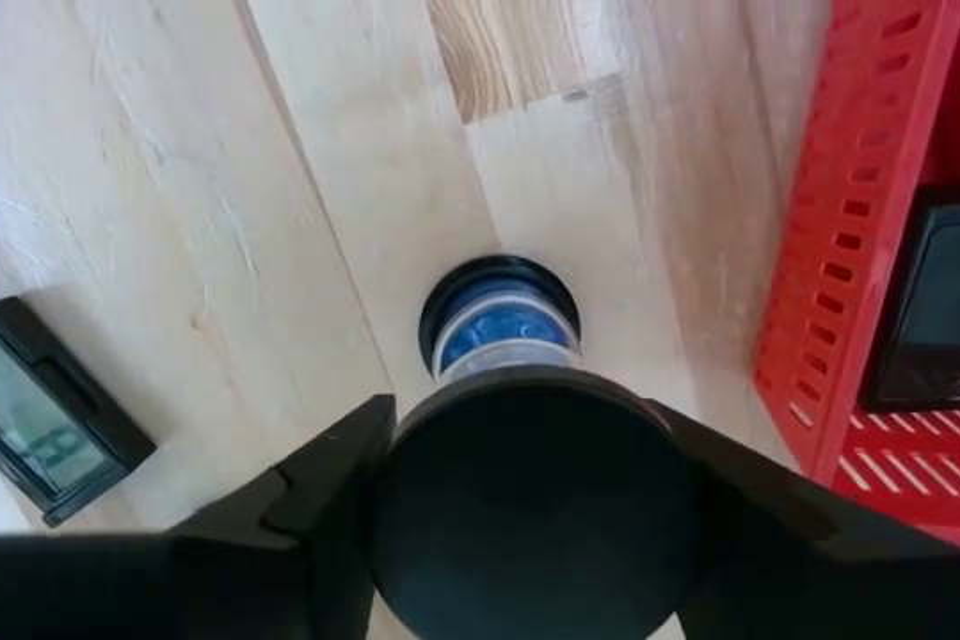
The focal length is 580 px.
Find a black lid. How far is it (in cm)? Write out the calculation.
Location: (536, 525)
Endpoints: (376, 503), (694, 503)
Size in pixels = 694 - 376 = 318 px
Actual size: about 4.0 cm
Depth = focal length * actual size / size in pixels = 580 * 4.0 / 318 = 7.3 cm
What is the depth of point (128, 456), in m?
0.17
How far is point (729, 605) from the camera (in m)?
0.07
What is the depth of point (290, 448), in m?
0.18
